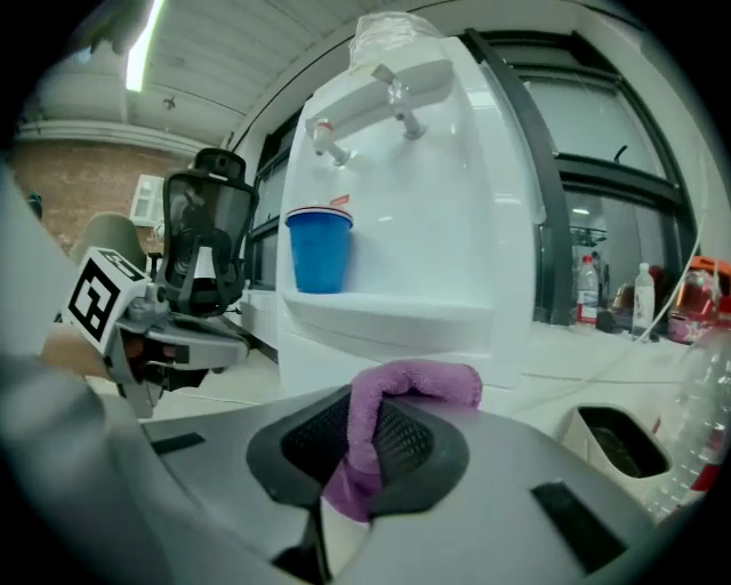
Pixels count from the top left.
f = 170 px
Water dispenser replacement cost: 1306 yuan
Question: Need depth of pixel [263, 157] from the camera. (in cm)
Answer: 169.4 cm

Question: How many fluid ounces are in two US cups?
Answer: 16 fluid ounces

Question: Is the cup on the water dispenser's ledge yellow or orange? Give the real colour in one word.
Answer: Blue

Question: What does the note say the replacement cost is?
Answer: 1306 yuan

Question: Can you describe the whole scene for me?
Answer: A white water dispenser with two taps stands in the middle of an indoor room, with a cup on its ledge. An office chair and a brick wall are to the left, and dark-framed windows with several bottles are to the right. The gripper is in the foreground.

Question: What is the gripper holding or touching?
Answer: A purple fuzzy cloth

